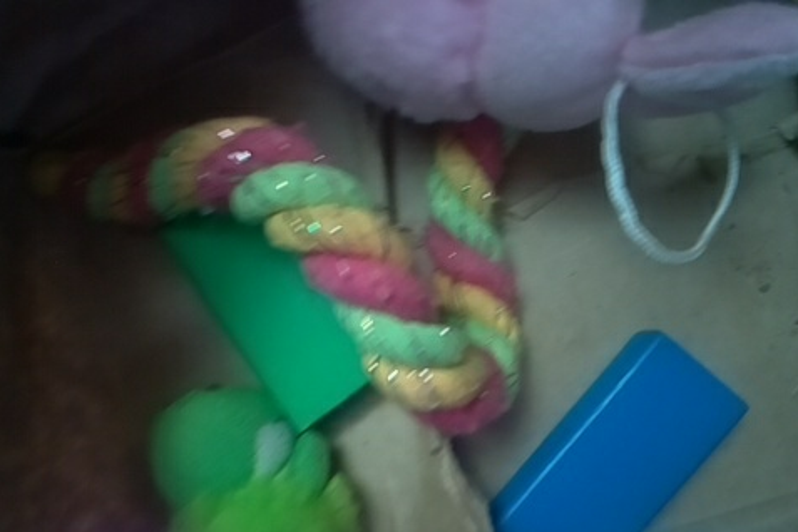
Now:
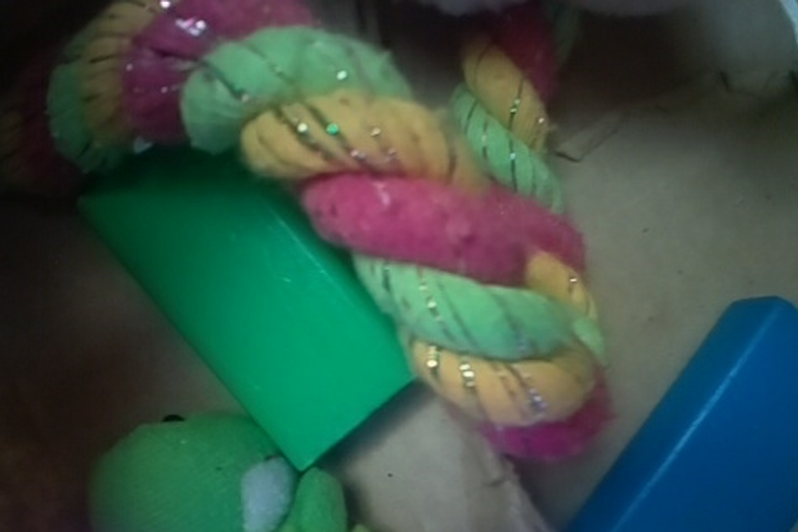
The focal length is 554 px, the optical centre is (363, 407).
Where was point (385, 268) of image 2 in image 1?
[348, 308]
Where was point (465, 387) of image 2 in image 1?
[390, 383]
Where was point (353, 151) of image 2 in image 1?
[328, 242]
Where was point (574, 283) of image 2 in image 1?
[500, 313]
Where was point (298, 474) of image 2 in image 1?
[297, 433]
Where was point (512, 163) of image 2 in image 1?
[462, 225]
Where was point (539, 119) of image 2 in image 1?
[485, 194]
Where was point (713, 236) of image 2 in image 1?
[626, 282]
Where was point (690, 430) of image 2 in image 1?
[583, 427]
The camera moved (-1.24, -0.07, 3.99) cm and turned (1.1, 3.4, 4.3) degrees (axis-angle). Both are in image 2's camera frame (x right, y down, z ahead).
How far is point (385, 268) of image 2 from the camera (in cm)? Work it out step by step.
Same point in image 1: (348, 308)
Lens distortion: small
With the camera's turn undone = (348, 308) rotated by (-1.1, -3.4, -4.3) degrees = (308, 321)
Shift in x = 308 - 385 = -77 px
Pixels from centre = 308 - 363 = -55 px
Depth = (focal length * move right - pixels from centre * move ahead) / shift = (554 * (-1.24) - (-55) * 3.99) / (-77) = (-686.96 - (-219.45)) / (-77) = -467.51 / (-77) = 6.1 cm
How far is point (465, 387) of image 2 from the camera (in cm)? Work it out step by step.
Same point in image 1: (390, 383)
Lens distortion: small
With the camera's turn undone = (390, 383) rotated by (-1.1, -3.4, -4.3) degrees = (356, 393)
Shift in x = 356 - 465 = -109 px
Pixels from centre = 356 - 363 = -7 px
Depth = (focal length * move right - pixels from centre * move ahead) / shift = (554 * (-1.24) - (-7) * 3.99) / (-109) = (-686.96 - (-27.93)) / (-109) = -659.03 / (-109) = 6.0 cm
